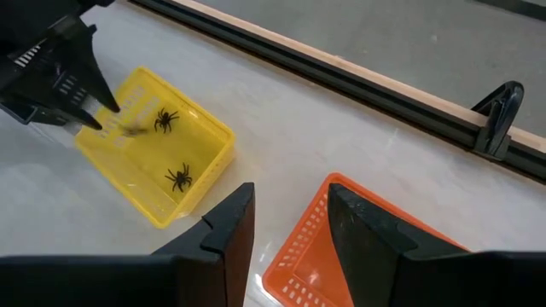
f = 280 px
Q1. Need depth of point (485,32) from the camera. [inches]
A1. 45.7

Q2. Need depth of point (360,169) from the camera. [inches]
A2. 11.5

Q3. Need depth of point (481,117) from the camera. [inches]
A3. 10.9

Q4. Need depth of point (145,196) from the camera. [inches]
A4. 11.2

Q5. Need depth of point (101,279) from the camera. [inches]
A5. 1.4

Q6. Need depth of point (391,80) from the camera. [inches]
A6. 12.0

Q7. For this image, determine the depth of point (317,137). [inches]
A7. 12.2

